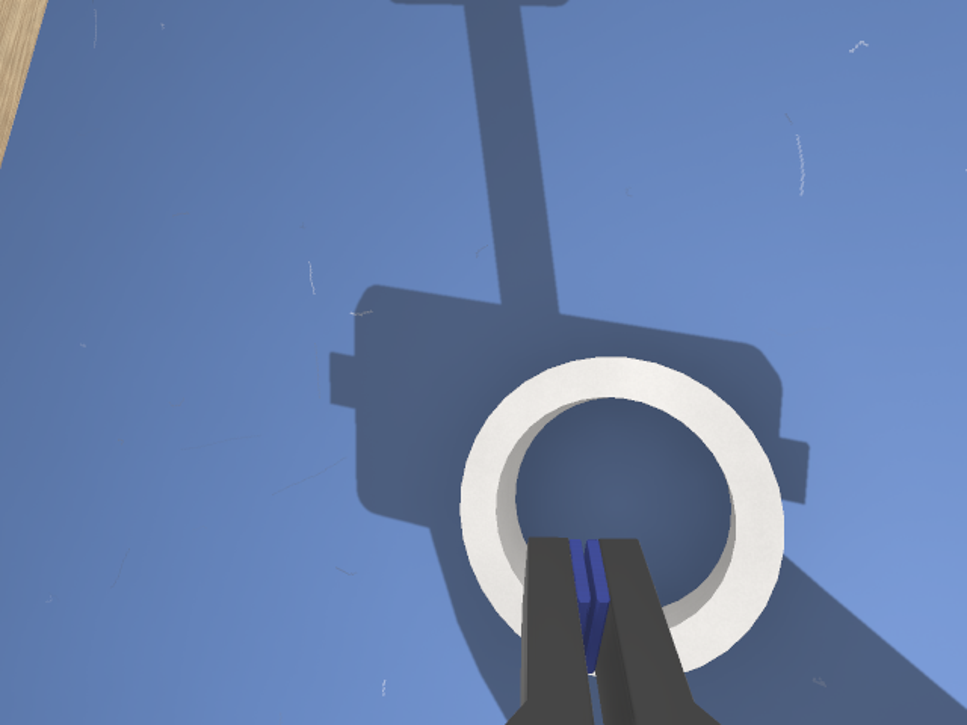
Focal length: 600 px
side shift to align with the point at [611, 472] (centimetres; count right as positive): +2.6
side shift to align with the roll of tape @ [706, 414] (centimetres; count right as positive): +4.8
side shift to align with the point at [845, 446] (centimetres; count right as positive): +9.6
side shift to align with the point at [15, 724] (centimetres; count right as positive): -26.1
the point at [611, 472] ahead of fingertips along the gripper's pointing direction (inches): 3.1
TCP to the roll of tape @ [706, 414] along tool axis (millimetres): 65
